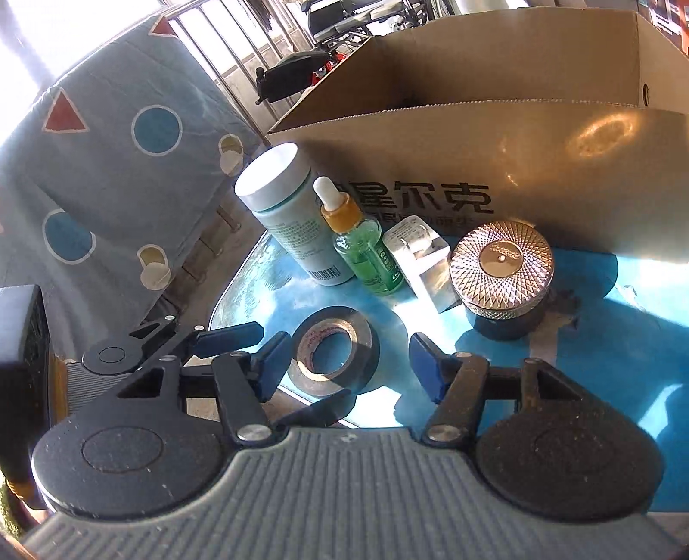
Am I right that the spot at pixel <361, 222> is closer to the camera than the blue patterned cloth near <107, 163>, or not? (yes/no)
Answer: yes
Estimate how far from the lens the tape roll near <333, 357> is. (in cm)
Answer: 22.4 cm
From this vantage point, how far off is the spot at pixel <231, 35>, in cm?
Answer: 131.4 cm
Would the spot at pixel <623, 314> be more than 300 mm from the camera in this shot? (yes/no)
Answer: no
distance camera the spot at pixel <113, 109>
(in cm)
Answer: 89.4 cm
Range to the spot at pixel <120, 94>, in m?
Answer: 0.902 m
